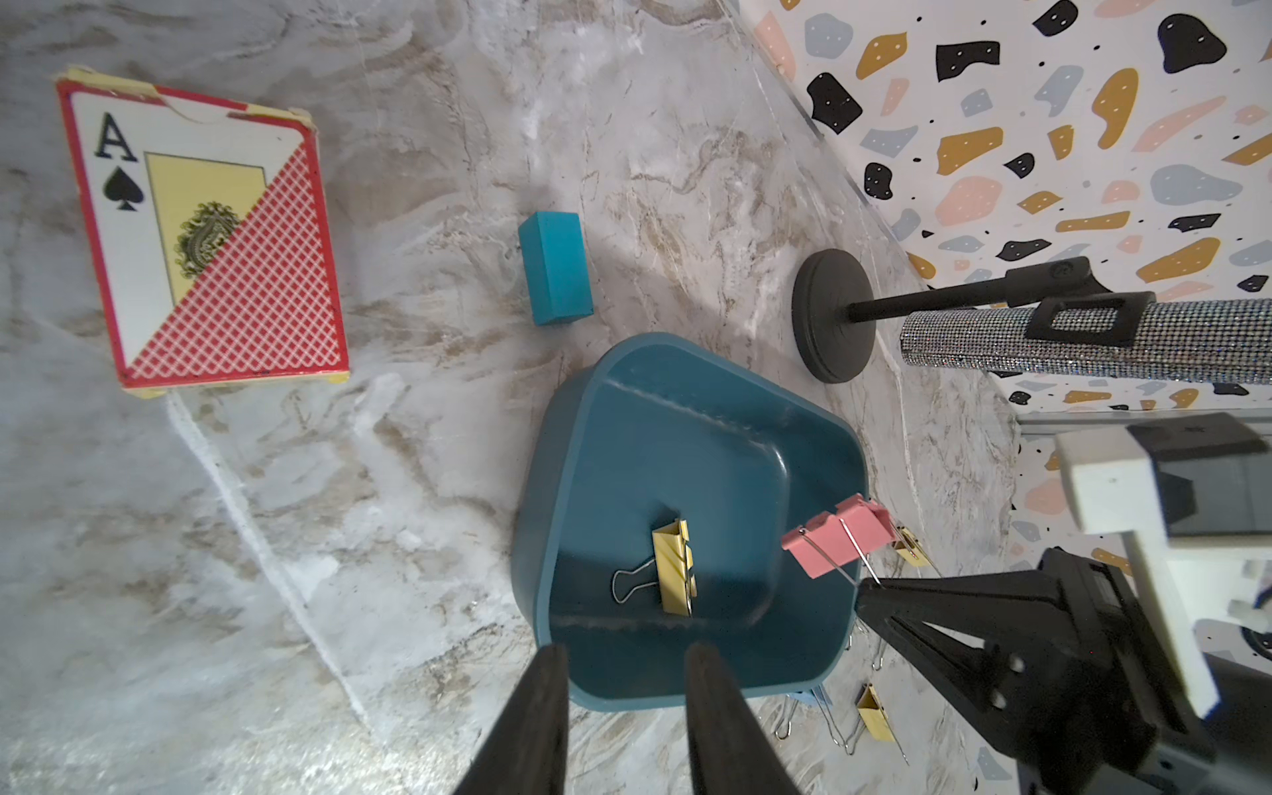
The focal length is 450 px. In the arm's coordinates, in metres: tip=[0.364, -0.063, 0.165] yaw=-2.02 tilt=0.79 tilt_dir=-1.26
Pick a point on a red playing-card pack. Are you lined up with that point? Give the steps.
Red playing-card pack: at (207, 228)
Going straight down, the gripper lands at: (445, 536)
Offset right in the image ≈ -0.087 m
Offset up in the image ≈ 0.114 m
Image right, in the arm's axes = (cos(yaw), sin(yaw)) = (cos(-2.02), sin(-2.02)) = (-0.434, -0.901)
Image up, in the arm's axes = (-sin(yaw), cos(yaw)) = (0.901, -0.434)
Move = offset right * image right + offset up * image up = -0.087 * (-0.434, -0.901) + 0.114 * (0.901, -0.434) = (0.140, 0.029) m
New position = tip + move = (0.364, -0.063) + (0.140, 0.029) = (0.504, -0.034) m
Length of the move = sqrt(0.140^2 + 0.029^2) = 0.143 m
Lined up (within 0.02 m)? 0.143 >= 0.02, so no
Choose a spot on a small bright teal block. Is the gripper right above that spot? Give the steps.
Small bright teal block: at (556, 269)
Going straight down, the gripper lands at: (445, 536)
Offset right in the image ≈ 0.045 m
Offset up in the image ≈ 0.125 m
Image right, in the arm's axes = (cos(yaw), sin(yaw)) = (cos(-2.02), sin(-2.02)) = (-0.434, -0.901)
Image up, in the arm's axes = (-sin(yaw), cos(yaw)) = (0.901, -0.434)
Move = offset right * image right + offset up * image up = 0.045 * (-0.434, -0.901) + 0.125 * (0.901, -0.434) = (0.093, -0.095) m
New position = tip + move = (0.364, -0.063) + (0.093, -0.095) = (0.457, -0.158) m
Length of the move = sqrt(0.093^2 + (-0.095)^2) = 0.133 m
Lined up (within 0.02 m)? 0.133 >= 0.02, so no
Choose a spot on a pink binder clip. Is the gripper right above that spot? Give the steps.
Pink binder clip: at (837, 532)
Going straight down, the gripper lands at: (445, 536)
Offset right in the image ≈ 0.144 m
Offset up in the image ≈ 0.003 m
Image right, in the arm's axes = (cos(yaw), sin(yaw)) = (cos(-2.02), sin(-2.02)) = (-0.434, -0.901)
Image up, in the arm's axes = (-sin(yaw), cos(yaw)) = (0.901, -0.434)
Move = offset right * image right + offset up * image up = 0.144 * (-0.434, -0.901) + 0.003 * (0.901, -0.434) = (-0.060, -0.131) m
New position = tip + move = (0.364, -0.063) + (-0.060, -0.131) = (0.304, -0.194) m
Length of the move = sqrt((-0.060)^2 + (-0.131)^2) = 0.144 m
Lined up (within 0.02 m)? 0.144 >= 0.02, so no
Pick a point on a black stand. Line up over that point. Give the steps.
Black stand: at (832, 312)
Going straight down, the gripper lands at: (445, 536)
Offset right in the image ≈ 0.308 m
Offset up in the image ≈ 0.144 m
Image right, in the arm's axes = (cos(yaw), sin(yaw)) = (cos(-2.02), sin(-2.02)) = (-0.434, -0.901)
Image up, in the arm's axes = (-sin(yaw), cos(yaw)) = (0.901, -0.434)
Move = offset right * image right + offset up * image up = 0.308 * (-0.434, -0.901) + 0.144 * (0.901, -0.434) = (-0.004, -0.340) m
New position = tip + move = (0.364, -0.063) + (-0.004, -0.340) = (0.360, -0.403) m
Length of the move = sqrt((-0.004)^2 + (-0.340)^2) = 0.340 m
Lined up to begin with (within 0.02 m)? 0.340 >= 0.02, so no
